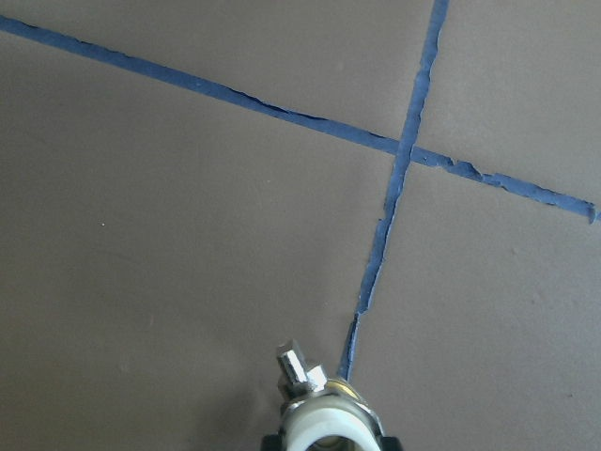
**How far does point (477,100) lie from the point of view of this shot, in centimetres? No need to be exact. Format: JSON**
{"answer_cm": 29}

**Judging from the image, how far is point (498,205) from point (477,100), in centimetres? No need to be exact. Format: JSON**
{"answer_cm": 7}

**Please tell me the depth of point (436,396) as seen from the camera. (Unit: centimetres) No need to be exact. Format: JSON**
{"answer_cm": 25}

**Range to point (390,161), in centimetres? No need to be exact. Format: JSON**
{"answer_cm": 28}

